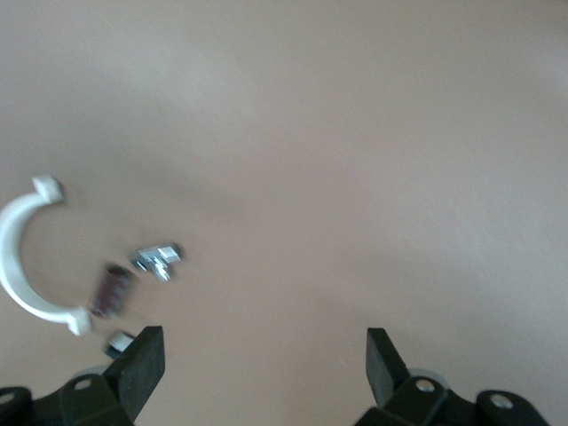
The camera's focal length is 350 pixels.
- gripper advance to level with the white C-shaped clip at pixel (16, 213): 266 mm.
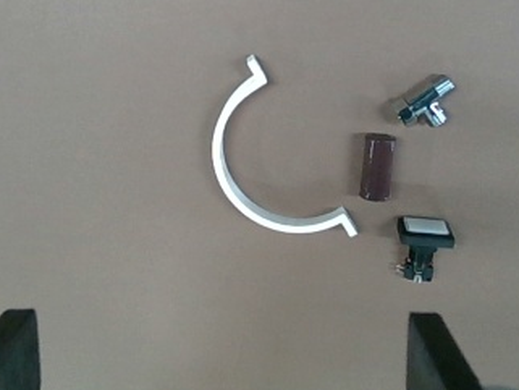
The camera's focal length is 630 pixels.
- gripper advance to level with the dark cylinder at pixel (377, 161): 427 mm.
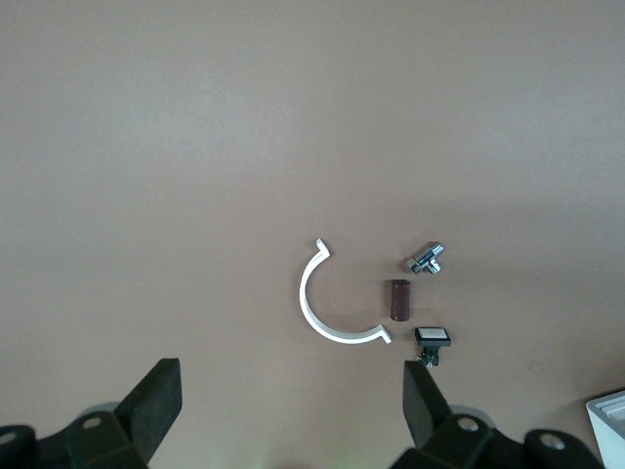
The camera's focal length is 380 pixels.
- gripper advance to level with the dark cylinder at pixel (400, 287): 417 mm.
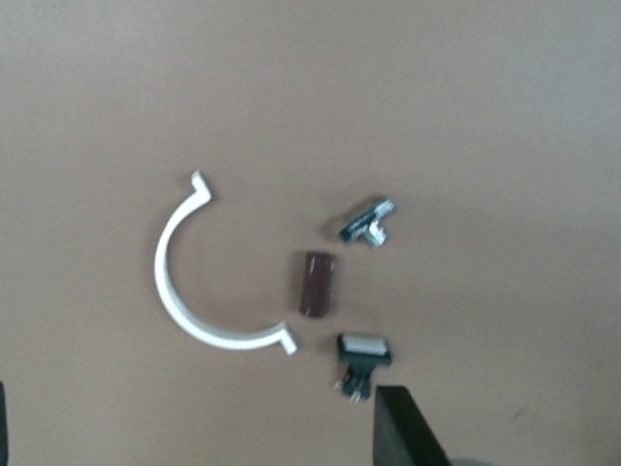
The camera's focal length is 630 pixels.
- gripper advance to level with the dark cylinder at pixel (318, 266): 431 mm.
